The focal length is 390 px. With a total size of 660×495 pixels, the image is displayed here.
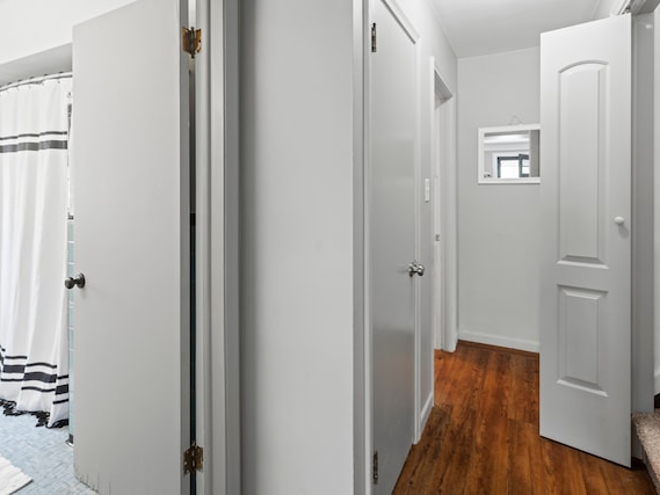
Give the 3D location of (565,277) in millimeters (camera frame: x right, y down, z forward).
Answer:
(1241, 159, 2017)

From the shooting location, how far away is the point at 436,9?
2.53 meters

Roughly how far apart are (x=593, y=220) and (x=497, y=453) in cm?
127

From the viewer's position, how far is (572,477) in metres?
1.78

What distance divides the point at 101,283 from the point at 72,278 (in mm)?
211

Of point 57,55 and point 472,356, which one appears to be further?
point 472,356

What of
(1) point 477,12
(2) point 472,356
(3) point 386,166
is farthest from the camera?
(2) point 472,356

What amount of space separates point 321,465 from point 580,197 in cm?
176

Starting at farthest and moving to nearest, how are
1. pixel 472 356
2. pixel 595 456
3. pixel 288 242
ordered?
pixel 472 356 → pixel 595 456 → pixel 288 242

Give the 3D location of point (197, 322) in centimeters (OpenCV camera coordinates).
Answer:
(-49, 28, 145)

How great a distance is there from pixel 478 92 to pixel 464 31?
66cm

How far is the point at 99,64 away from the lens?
168 centimetres

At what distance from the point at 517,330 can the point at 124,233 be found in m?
3.20

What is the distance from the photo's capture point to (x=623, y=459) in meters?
1.84

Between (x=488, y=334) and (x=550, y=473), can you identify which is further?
(x=488, y=334)

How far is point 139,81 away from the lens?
1.52 meters

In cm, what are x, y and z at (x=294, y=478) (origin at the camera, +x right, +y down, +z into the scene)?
(-12, 79, 133)

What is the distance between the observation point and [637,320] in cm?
185

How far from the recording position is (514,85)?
326 cm

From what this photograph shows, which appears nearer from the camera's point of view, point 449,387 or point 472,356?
point 449,387

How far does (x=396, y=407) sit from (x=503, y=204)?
234 centimetres

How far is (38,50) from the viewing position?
7.17 ft

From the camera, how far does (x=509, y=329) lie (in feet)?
11.3
